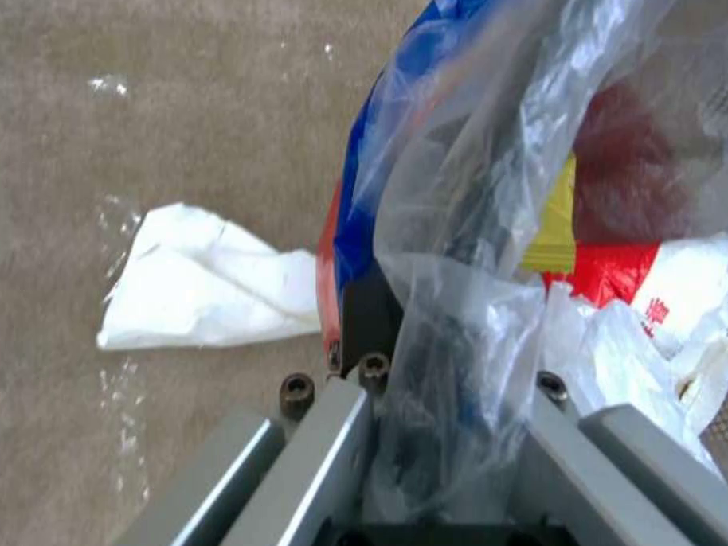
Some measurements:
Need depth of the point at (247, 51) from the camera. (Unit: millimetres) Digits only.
456
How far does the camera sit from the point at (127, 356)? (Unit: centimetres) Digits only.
39.2
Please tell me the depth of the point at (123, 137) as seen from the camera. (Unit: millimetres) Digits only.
410
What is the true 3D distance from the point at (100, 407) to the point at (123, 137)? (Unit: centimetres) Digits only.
21.3
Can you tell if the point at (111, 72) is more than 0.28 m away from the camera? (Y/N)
Y
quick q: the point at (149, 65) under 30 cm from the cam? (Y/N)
N
